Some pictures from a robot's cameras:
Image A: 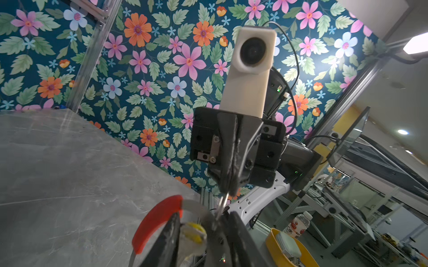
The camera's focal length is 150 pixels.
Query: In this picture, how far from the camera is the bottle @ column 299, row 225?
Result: It's roughly 0.800 m from the lens.
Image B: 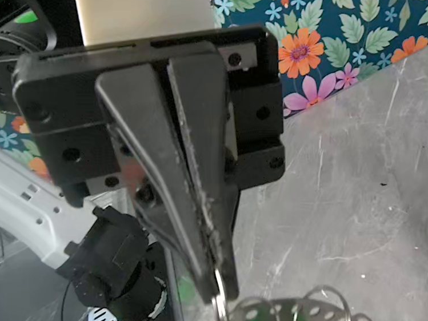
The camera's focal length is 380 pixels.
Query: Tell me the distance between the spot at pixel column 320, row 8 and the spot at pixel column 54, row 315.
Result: About 0.657 m apart.
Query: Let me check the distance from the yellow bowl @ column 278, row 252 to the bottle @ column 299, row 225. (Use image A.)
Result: Around 0.271 m.
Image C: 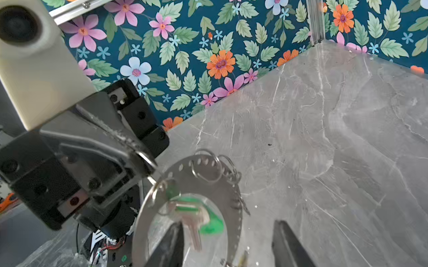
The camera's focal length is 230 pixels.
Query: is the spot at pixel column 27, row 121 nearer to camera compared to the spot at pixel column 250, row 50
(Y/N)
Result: Y
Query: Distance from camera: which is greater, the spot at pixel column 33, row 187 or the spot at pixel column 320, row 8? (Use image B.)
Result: I'd go with the spot at pixel column 320, row 8.
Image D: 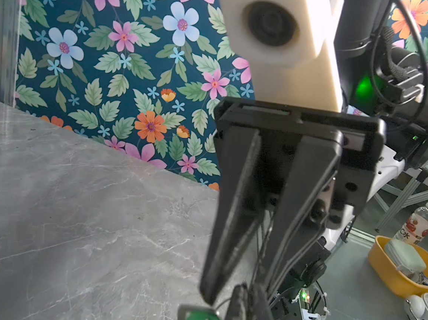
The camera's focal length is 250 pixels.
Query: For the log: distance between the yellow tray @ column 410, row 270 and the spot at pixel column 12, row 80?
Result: Straight line: 1.131 m.
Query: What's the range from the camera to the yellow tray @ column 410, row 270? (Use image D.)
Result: It's about 0.587 m away.
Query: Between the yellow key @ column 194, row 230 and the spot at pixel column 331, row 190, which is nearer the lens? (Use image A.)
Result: The yellow key @ column 194, row 230, it seems.
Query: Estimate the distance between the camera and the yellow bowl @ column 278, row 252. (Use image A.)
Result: About 0.619 m from the camera.
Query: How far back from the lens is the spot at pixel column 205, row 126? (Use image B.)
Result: Somewhere near 0.132 m.
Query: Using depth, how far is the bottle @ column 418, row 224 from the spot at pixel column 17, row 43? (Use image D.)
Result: Just about 1.246 m.
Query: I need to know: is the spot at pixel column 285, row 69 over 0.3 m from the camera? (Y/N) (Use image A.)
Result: Y
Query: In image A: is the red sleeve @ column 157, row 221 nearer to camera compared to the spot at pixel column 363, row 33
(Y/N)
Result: Y
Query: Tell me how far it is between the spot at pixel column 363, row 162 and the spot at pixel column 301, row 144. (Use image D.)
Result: Best guess: 0.041 m.
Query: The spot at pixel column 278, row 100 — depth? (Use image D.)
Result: I'd say 0.144 m.
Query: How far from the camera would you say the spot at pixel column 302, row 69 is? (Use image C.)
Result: About 0.686 m from the camera.
